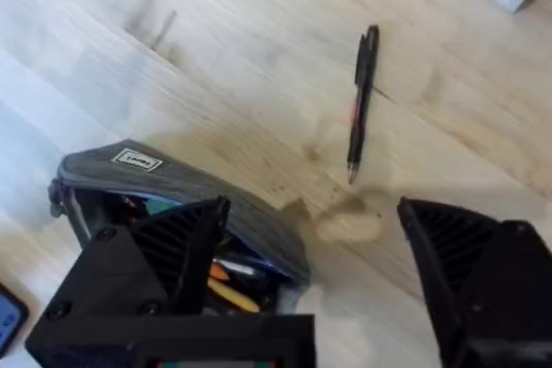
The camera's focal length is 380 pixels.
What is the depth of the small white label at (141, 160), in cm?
34.3
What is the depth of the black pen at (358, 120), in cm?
34.9
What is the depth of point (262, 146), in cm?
35.7
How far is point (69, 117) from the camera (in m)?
0.388
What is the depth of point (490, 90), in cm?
33.2
